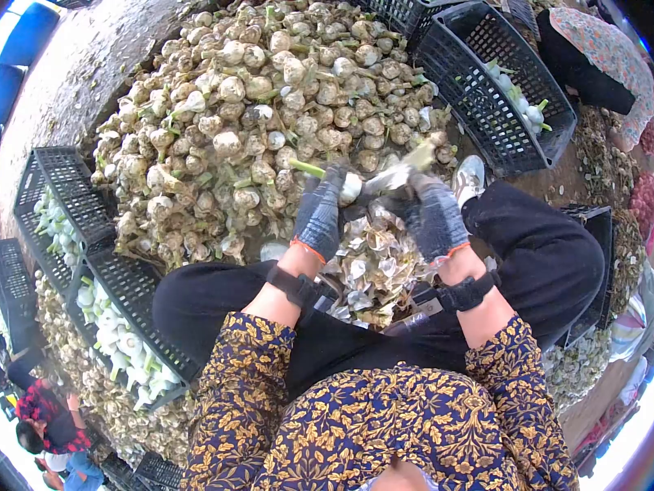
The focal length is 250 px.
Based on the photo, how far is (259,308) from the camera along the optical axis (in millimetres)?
283

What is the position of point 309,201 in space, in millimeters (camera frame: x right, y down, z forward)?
(-22, -53, 302)

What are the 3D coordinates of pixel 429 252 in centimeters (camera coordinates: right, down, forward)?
(12.3, 0.8, 28.3)

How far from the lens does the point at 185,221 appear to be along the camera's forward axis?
1.826 ft

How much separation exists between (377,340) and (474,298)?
6.87 inches

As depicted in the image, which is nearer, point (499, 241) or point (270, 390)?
point (270, 390)

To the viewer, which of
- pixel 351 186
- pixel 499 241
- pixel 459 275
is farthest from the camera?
pixel 499 241

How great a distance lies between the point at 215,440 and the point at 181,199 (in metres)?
0.49

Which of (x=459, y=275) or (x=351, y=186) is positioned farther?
(x=351, y=186)

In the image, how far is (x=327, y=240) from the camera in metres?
0.30

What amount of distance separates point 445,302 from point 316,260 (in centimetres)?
17.2

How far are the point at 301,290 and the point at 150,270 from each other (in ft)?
1.92

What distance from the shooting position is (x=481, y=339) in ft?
0.82

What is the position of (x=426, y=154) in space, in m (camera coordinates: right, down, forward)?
(0.129, -0.117, 0.290)

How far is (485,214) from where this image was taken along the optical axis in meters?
0.45

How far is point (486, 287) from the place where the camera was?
25.3 cm

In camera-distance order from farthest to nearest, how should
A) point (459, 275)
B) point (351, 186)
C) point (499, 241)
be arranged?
point (499, 241), point (351, 186), point (459, 275)

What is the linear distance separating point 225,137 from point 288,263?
30.8cm

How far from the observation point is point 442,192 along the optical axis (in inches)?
10.26

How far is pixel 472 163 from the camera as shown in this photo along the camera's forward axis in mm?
564

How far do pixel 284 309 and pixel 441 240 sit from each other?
197mm

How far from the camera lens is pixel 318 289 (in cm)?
33.6
